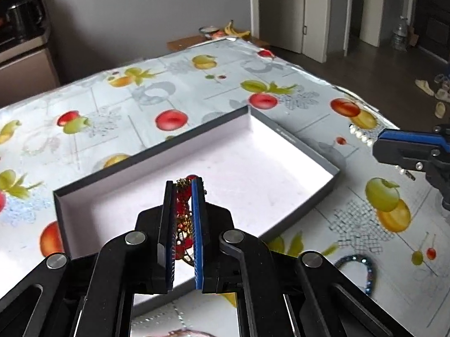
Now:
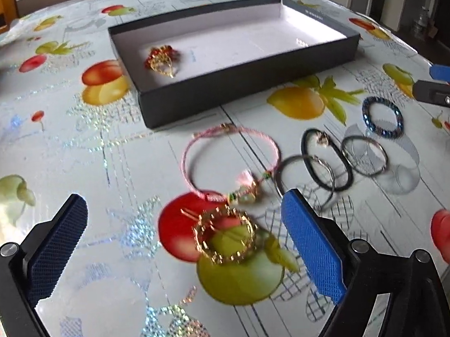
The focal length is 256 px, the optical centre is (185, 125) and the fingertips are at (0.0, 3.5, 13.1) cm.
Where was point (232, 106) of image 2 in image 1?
[183, 301]
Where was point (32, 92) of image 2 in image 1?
out of view
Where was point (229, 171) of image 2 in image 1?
out of view
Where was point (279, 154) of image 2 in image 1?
out of view
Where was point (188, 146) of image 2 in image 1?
out of view
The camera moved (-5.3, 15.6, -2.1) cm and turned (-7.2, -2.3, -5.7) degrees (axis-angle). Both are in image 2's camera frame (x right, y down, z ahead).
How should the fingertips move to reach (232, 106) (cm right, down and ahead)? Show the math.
Match in image 1: (183, 301)
Lens distortion: too large to triangulate
Estimated depth ≈ 23.7 cm
Right of the camera = (x − centre x) × depth / focal length = (232 − 185) × 23.7 / 256 = 4.4 cm
Down from the camera = (y − centre y) × depth / focal length = (106 − 125) × 23.7 / 256 = -1.8 cm
From the fingertips = (right, down, depth) − fingertips = (4.4, -1.8, 23.7) − (0.0, 3.5, 13.1) = (4.4, -5.3, 10.6) cm
Between the fingers? no
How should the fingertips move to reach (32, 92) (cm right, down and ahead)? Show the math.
Match in image 1: out of view, so can't triangulate
Estimated depth ≈ 28.8 cm
Right of the camera ≈ -19.8 cm
Down from the camera ≈ -4.4 cm
From the fingertips = (right, down, depth) − fingertips = (-19.8, -4.4, 28.8) − (0.0, 3.5, 13.1) = (-19.8, -7.9, 15.7) cm
Between the fingers? no
